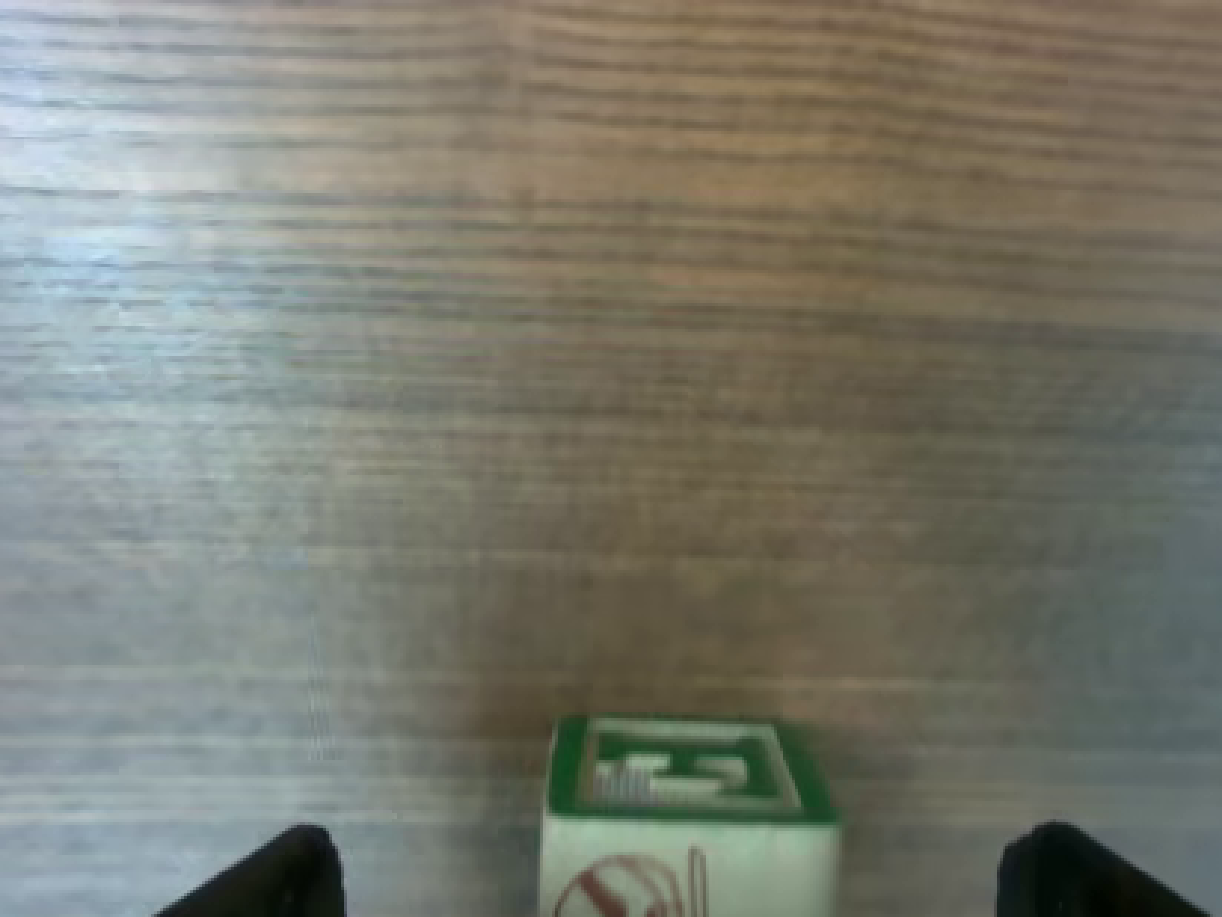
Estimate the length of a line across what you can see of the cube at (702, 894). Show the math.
Real size: about 2.8 cm
Opposite edges: (540, 891), (833, 897)
Size in the image = sqrt((833 - 540)^2 + (897 - 891)^2) = 293 px
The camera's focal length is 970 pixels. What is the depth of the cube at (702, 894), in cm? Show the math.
Distance = focal length * real size / size in the image = 970 * 2.8 / 293 = 9.3 cm
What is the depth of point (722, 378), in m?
0.115
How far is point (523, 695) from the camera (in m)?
0.119
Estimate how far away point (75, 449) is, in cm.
11.2
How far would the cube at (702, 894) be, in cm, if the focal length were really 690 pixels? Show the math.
Distance = focal length * real size / size in the image = 690 * 2.8 / 293 = 6.6 cm
